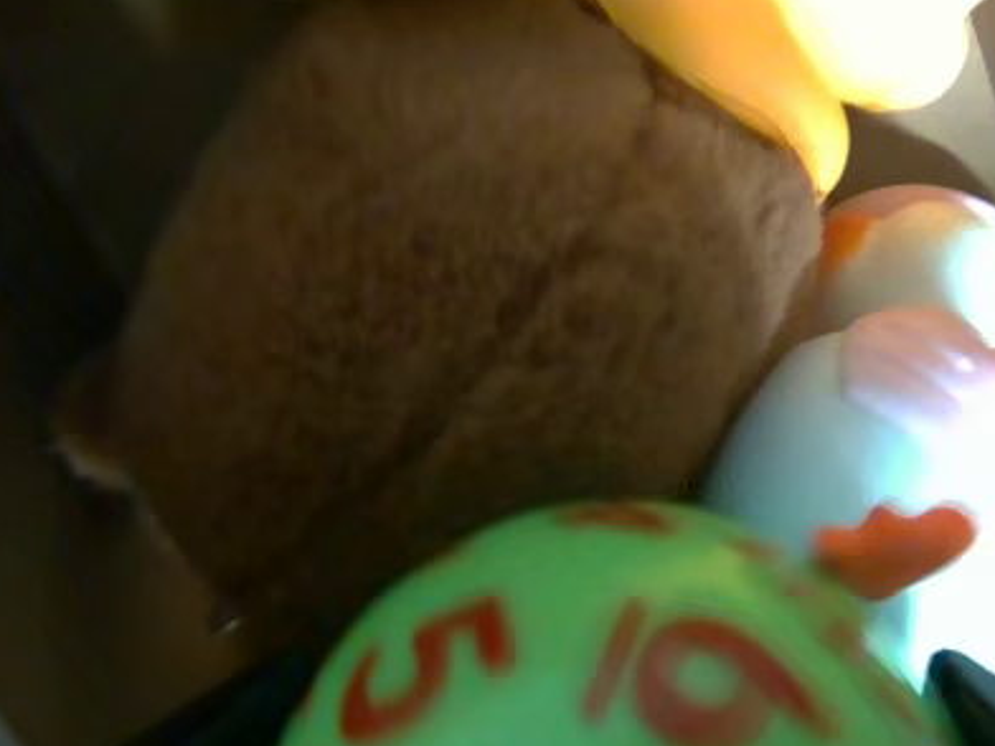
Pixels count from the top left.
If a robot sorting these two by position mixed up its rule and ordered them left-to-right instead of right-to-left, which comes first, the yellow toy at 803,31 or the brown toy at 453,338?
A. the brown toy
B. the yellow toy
A
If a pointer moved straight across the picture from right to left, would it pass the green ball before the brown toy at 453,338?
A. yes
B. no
A
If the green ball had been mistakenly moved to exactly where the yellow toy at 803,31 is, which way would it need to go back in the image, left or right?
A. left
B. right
A
